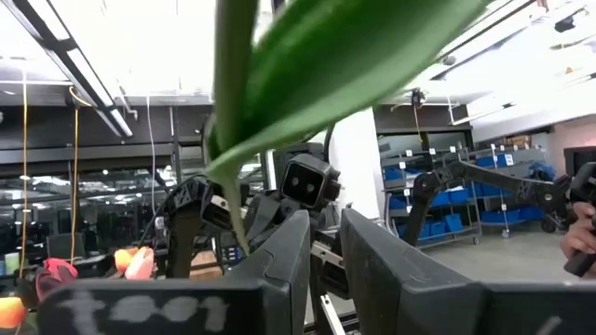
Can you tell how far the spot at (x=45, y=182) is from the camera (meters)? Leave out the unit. 3.84
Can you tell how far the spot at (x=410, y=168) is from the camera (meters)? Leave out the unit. 5.10
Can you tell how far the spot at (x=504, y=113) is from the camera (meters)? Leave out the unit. 5.12
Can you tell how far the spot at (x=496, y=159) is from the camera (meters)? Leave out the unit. 5.05
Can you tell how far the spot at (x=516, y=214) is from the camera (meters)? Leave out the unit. 5.17
